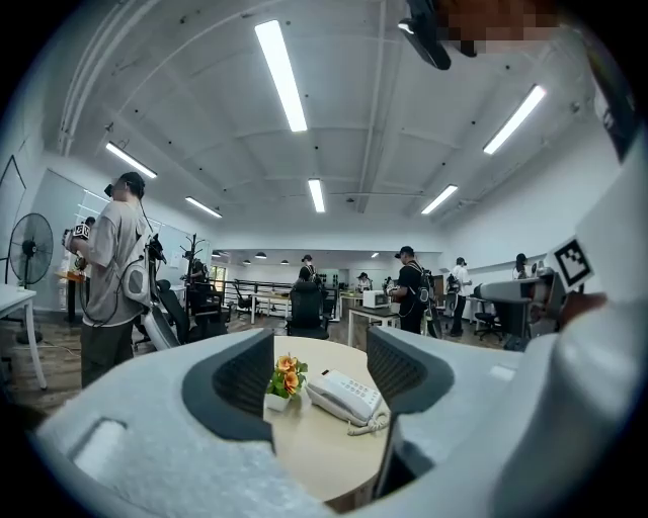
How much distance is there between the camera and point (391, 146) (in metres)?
2.206

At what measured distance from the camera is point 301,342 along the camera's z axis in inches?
36.28

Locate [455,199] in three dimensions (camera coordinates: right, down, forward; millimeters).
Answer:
(3753, -1636, 3440)

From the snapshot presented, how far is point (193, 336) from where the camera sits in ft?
4.223

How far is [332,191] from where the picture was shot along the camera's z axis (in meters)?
4.026

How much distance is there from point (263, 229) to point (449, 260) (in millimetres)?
6230

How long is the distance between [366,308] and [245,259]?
4846mm

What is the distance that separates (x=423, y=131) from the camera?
6.044 feet

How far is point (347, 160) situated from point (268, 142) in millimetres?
1650

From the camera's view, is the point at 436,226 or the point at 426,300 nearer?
the point at 426,300

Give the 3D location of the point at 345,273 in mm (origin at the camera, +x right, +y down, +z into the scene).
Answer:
(751, 589, 5227)

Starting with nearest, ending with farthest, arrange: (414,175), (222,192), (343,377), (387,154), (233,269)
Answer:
(343,377)
(387,154)
(414,175)
(222,192)
(233,269)

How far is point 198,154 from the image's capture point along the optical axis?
96.82 inches

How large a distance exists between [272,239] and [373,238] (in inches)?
125.78

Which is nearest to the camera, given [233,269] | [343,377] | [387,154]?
[343,377]

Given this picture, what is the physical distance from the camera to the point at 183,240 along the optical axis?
11.945 feet

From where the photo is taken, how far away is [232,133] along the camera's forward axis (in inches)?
84.16

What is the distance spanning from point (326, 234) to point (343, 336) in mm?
2970

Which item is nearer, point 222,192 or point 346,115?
point 346,115

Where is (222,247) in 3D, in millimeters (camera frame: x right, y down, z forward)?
(-3655, -337, 4899)

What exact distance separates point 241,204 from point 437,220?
6.820 m

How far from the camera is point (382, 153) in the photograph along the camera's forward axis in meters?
2.410

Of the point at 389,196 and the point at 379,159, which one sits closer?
the point at 379,159
